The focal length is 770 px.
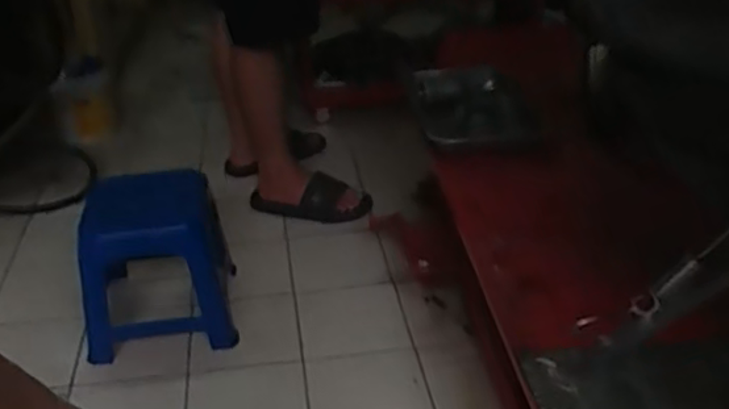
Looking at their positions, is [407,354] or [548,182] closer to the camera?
[548,182]

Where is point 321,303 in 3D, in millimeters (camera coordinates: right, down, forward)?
(-86, 198, 1537)

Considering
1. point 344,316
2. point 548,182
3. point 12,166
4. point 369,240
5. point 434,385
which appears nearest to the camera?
point 548,182

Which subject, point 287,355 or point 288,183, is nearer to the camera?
point 287,355

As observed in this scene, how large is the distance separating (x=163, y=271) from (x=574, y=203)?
867 millimetres

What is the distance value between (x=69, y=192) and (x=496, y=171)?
45.24 inches

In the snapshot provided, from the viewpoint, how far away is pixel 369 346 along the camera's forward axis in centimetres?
139.5

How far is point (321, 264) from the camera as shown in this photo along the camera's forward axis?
1.652 meters

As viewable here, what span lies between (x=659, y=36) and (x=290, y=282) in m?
0.879

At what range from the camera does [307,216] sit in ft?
5.867

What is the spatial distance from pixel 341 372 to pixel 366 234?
428 mm

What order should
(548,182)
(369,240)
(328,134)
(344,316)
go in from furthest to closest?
(328,134)
(369,240)
(344,316)
(548,182)

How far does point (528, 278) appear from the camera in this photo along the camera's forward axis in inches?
38.27

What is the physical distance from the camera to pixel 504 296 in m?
0.968

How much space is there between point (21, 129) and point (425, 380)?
47.45 inches

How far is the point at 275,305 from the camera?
1.563 metres

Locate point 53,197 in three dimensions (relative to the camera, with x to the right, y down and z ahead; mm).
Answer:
(-780, -16, 1898)

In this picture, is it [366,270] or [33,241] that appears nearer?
[366,270]

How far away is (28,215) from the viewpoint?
75.36 inches

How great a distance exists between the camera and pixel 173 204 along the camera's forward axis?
52.91 inches

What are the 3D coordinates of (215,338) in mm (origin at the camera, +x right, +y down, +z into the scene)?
(-271, 243, 1383)

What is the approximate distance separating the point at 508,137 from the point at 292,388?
573 millimetres

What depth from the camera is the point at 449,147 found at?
1.270m
